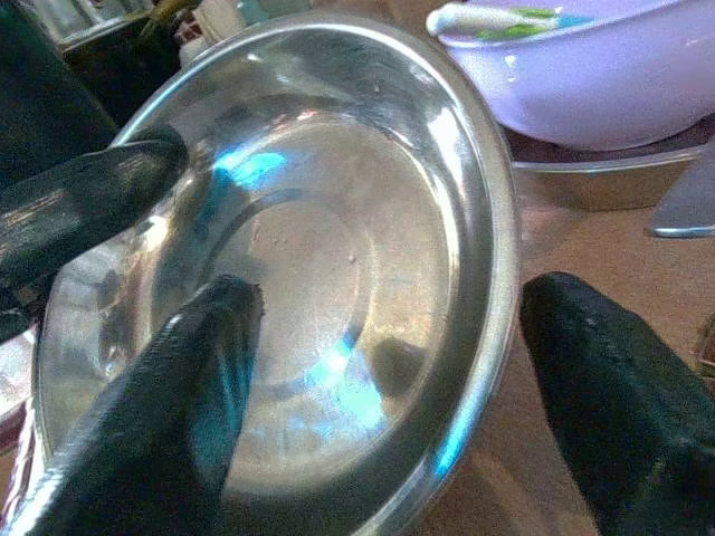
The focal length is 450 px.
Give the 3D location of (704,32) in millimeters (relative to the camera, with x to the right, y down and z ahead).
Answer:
(104, -69, 134)

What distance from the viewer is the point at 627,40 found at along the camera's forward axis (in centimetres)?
13.7

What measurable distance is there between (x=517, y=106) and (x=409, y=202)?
7.7 cm

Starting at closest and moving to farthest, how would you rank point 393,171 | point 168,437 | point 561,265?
point 168,437 < point 393,171 < point 561,265

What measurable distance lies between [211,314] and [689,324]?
0.416 ft

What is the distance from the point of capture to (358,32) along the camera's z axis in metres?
0.124

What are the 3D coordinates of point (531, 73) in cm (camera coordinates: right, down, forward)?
(6.1, -6.7, 15.8)

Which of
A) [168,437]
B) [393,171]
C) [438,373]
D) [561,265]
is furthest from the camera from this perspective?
[561,265]

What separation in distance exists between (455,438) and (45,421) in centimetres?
14.2

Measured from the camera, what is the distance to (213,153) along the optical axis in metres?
0.173

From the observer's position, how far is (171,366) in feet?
0.215

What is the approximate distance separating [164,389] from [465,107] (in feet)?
0.275

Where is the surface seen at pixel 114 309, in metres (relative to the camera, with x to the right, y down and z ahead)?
(-0.094, 0.018, 0.174)

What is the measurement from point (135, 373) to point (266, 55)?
12.0cm

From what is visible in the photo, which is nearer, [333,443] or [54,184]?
[333,443]

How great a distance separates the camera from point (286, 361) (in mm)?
142

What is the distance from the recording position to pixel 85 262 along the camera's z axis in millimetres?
168

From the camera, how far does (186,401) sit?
0.206ft

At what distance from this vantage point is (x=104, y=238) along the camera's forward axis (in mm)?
168

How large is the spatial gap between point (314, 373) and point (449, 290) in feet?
0.165

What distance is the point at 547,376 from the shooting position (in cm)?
8.3

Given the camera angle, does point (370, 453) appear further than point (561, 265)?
No

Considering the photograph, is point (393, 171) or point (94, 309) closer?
point (393, 171)
